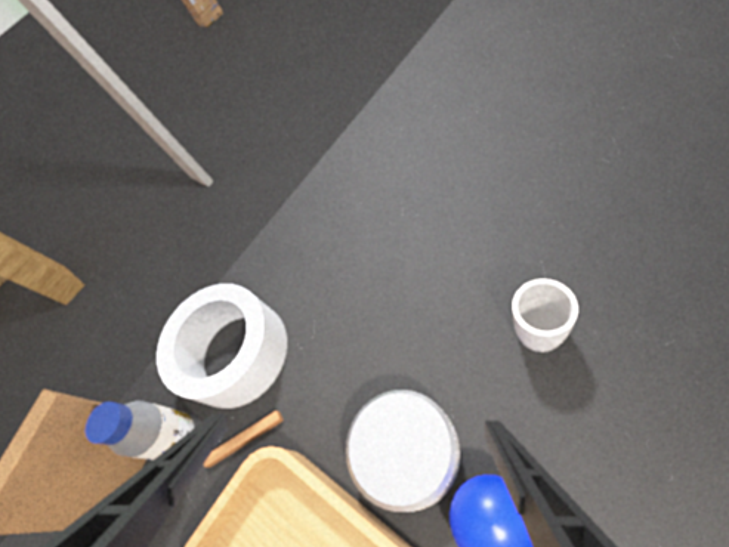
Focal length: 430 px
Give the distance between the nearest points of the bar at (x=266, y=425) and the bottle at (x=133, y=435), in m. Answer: About 0.014 m.
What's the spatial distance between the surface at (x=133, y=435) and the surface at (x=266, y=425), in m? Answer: About 0.104 m.
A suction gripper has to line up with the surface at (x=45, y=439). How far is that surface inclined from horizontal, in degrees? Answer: About 90 deg.
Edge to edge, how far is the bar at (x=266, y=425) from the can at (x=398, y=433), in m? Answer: About 0.075 m.
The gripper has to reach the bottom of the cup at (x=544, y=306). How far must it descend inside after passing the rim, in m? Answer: About 0.047 m.
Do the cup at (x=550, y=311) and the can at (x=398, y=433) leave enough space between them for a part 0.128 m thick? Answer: No.
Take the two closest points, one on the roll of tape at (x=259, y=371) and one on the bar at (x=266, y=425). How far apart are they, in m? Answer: About 0.025 m.
